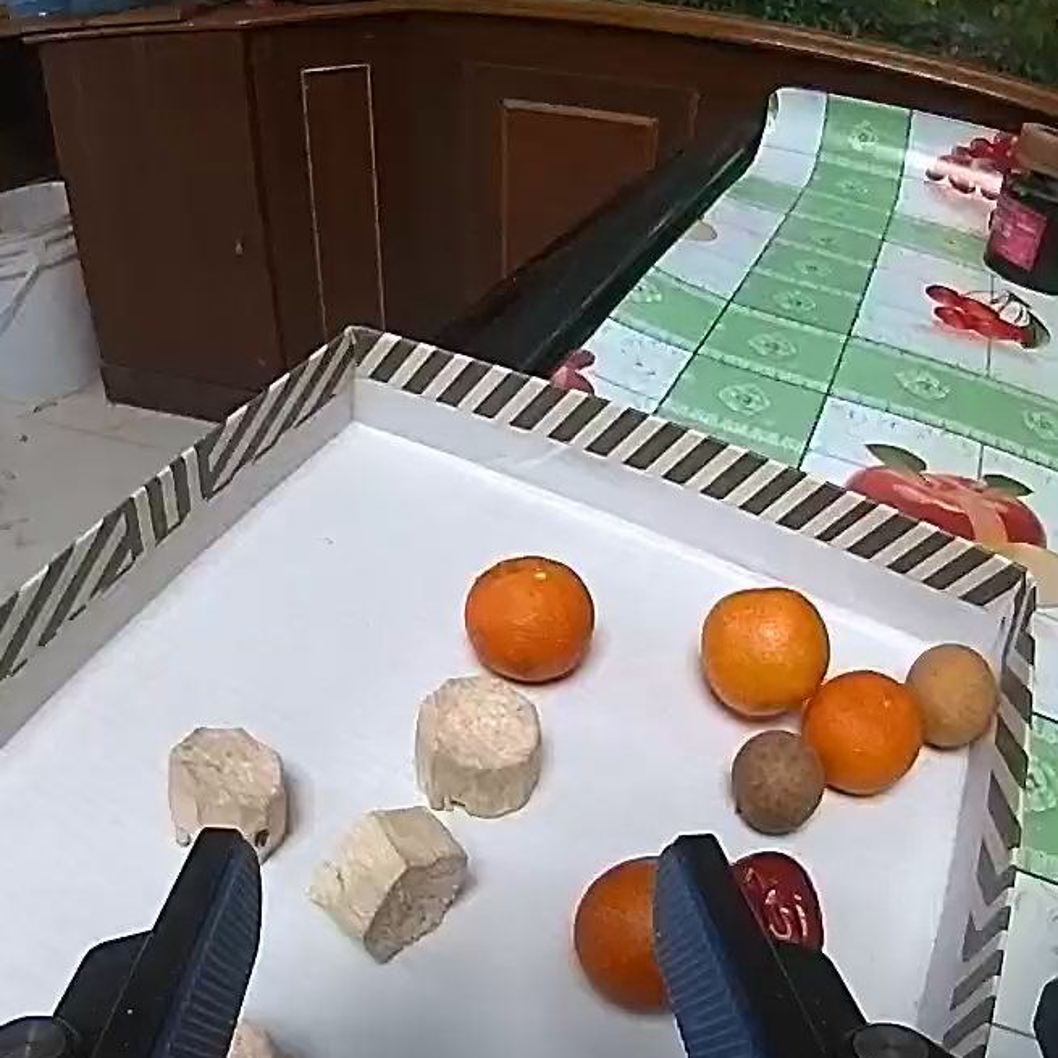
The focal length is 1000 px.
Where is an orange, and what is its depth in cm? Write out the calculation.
Location: (766, 650)
Edges: (701, 660), (830, 644)
Span in pixels = sqrt((830 - 701)^2 + (660 - 644)^2) = 130 px
Actual span ≈ 3.3 cm
Distance from the camera = focal length * actual span / span in pixels = 1000 * 3.3 / 130 = 25.4 cm
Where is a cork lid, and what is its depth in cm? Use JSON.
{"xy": [1044, 146], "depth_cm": 43.1}
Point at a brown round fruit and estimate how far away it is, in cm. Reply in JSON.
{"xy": [774, 766], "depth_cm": 21.6}
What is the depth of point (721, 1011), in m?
0.090
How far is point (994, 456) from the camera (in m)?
0.353
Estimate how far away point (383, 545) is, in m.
0.291
